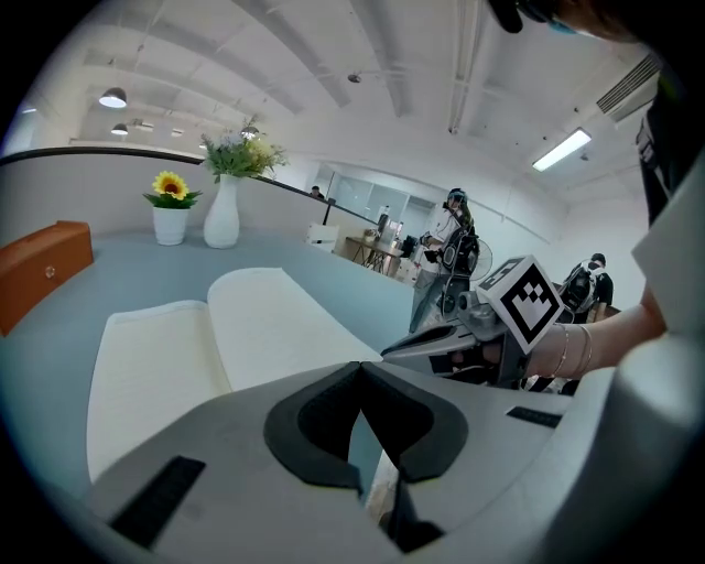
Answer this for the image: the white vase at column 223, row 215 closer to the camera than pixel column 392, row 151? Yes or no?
yes
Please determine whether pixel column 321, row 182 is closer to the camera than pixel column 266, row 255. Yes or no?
no
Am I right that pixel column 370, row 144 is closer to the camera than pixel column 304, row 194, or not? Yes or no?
no
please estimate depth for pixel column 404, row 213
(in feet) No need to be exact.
Around 11 ft.
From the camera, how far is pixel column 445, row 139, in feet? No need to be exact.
8 ft from the camera.
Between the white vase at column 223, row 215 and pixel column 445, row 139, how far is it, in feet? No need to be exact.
Roughly 13 ft.
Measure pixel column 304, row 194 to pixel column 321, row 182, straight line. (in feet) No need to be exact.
Looks like 12 ft.
